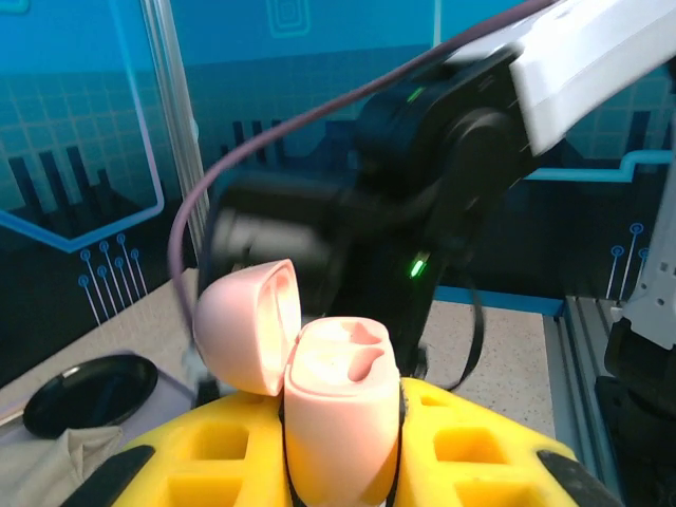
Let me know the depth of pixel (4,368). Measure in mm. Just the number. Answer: 573
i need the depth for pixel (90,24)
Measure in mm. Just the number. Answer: 647
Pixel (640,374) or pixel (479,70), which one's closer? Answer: pixel (479,70)
